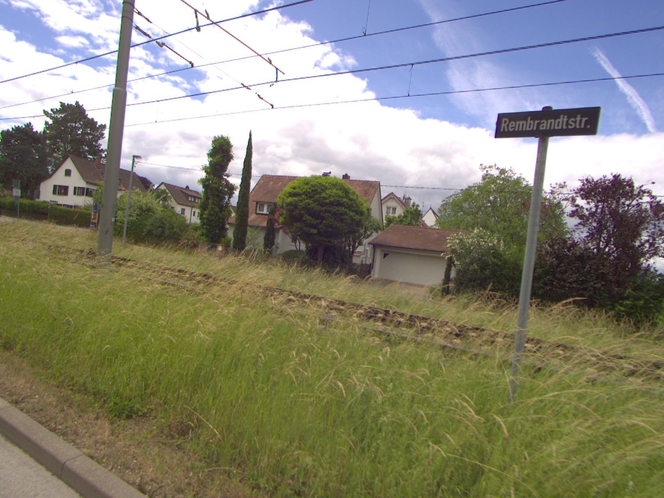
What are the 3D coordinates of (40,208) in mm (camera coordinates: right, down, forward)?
(-37667, -5051, 53448)

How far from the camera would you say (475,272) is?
19909 millimetres

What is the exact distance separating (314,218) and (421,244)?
8.47 metres

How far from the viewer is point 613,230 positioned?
17119 millimetres

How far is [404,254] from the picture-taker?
98.4ft

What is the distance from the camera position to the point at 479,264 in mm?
20341

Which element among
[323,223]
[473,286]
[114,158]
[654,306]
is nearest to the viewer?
[114,158]

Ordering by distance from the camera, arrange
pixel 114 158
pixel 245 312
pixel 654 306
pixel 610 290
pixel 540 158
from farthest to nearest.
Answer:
1. pixel 610 290
2. pixel 654 306
3. pixel 114 158
4. pixel 245 312
5. pixel 540 158

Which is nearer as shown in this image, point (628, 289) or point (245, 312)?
point (245, 312)

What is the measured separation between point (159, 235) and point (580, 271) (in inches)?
1128

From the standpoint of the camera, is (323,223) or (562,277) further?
(323,223)

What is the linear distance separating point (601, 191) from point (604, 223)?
4.46ft

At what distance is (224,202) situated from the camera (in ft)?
105

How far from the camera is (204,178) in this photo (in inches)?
1221

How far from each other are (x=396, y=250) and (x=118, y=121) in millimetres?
23145

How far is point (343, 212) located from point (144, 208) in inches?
787

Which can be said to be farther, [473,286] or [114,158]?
[473,286]

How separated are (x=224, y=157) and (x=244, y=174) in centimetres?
315

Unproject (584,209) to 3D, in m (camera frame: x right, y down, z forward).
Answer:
(11.36, -1.69, 18.38)

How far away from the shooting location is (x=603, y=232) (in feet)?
58.0

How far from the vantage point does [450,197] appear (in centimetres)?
3807

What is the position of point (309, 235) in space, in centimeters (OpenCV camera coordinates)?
(-135, -76, 2505)

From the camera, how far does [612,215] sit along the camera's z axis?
1662cm
